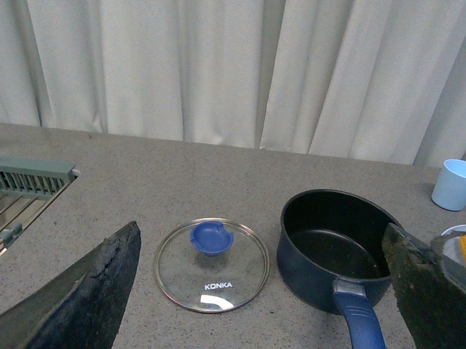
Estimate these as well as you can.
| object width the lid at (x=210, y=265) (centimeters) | 16.6 |
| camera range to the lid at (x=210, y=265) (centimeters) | 41.9 |
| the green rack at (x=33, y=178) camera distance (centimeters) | 61.6 |
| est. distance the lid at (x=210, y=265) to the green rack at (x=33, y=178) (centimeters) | 45.9 |
